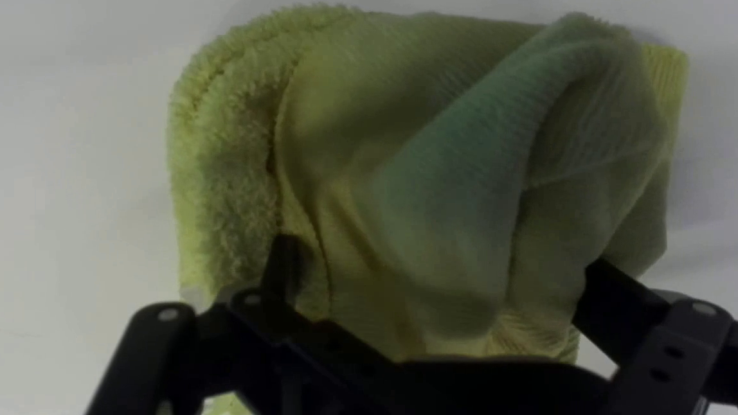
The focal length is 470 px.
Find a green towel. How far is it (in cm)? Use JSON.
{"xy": [454, 221], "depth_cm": 12.7}
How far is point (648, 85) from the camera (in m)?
0.126
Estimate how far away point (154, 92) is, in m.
0.174
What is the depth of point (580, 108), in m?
0.122
